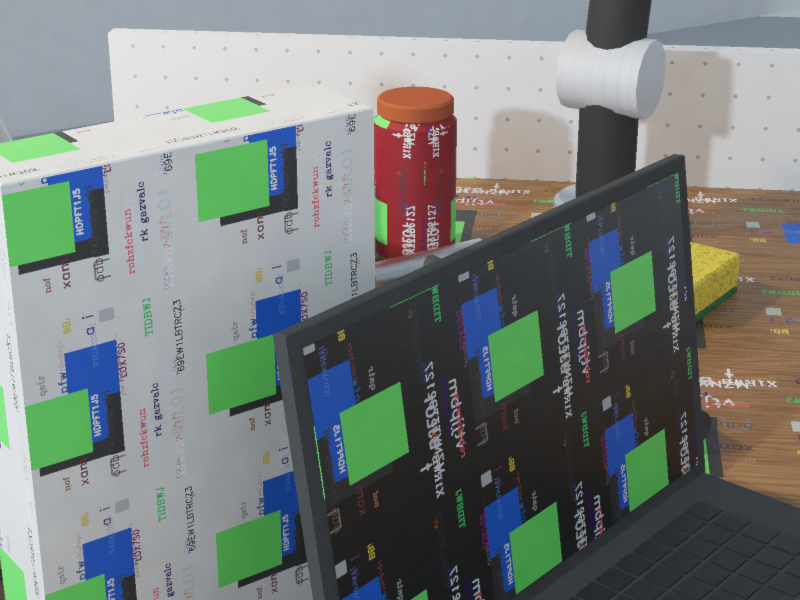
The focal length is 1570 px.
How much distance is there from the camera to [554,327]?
83.9 centimetres

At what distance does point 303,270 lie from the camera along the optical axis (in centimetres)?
76.4

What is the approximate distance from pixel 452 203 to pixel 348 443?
60.9cm

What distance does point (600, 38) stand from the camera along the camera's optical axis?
4.288 feet

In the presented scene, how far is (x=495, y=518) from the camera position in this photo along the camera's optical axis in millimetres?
819

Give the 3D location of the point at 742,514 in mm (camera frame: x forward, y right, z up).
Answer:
(933, 204, -128)

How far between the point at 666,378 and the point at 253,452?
0.909 ft

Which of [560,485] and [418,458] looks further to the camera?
[560,485]

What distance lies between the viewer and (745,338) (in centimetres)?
119.0

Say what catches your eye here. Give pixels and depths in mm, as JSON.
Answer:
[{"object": "jar", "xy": [414, 171], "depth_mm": 1281}]

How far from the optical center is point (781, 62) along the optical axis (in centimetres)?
145.0

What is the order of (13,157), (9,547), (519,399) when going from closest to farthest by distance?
1. (13,157)
2. (9,547)
3. (519,399)

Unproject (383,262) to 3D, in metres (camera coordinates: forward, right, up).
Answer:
(1.260, -0.013, 0.030)

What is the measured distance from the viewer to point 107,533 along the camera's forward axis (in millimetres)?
745

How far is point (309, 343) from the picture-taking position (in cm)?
69.9

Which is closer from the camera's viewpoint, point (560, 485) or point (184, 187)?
point (184, 187)

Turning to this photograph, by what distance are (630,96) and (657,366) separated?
1.411ft

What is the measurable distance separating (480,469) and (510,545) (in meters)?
0.054
